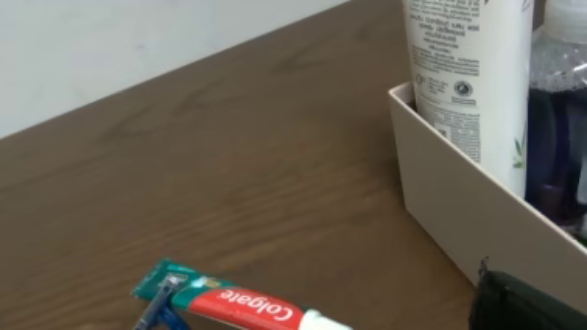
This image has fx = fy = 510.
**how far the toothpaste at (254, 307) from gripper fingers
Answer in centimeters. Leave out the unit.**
19.3

